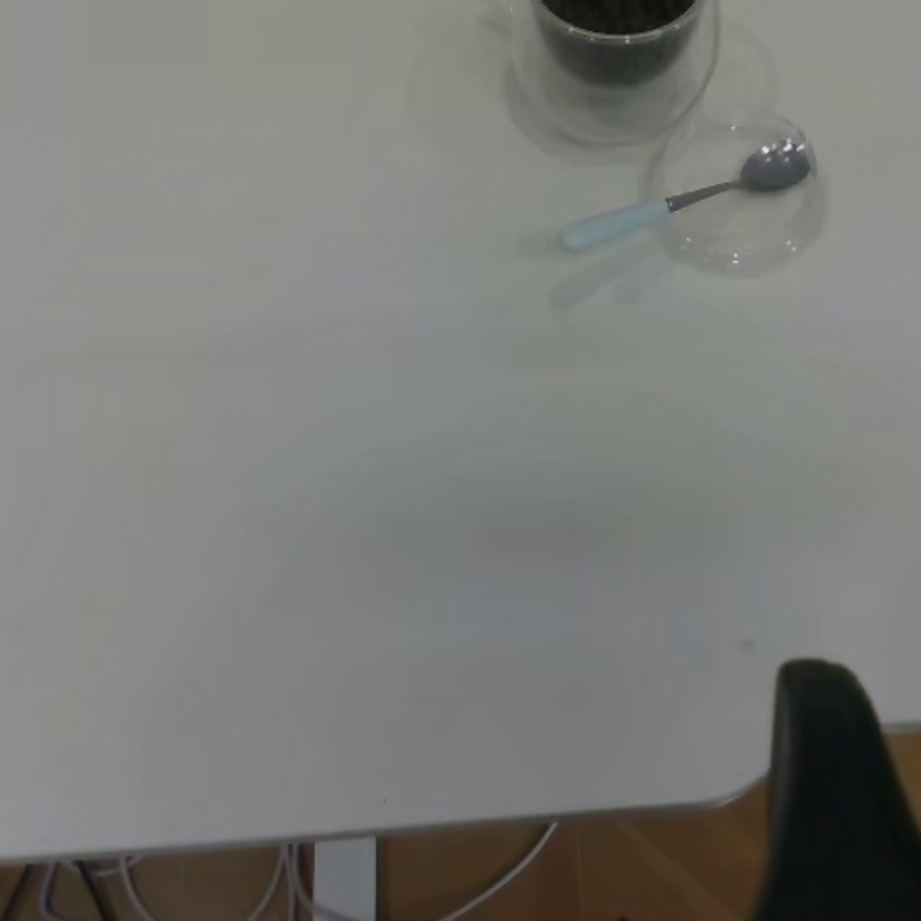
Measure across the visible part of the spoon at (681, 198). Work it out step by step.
Real size ≈ 12.9 cm
Endpoints: (561, 239), (809, 156)
Size in the image = √((809 - 561)² + (239 - 156)²) = 262 px
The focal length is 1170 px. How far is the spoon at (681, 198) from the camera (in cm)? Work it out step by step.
Depth = focal length × real size / size in the image = 1170 × 12.9 / 262 = 57.6 cm
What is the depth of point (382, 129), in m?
0.594
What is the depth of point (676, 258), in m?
0.564
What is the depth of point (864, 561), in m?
0.501
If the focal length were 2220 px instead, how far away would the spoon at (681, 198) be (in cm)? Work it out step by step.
Depth = focal length × real size / size in the image = 2220 × 12.9 / 262 = 109.3 cm
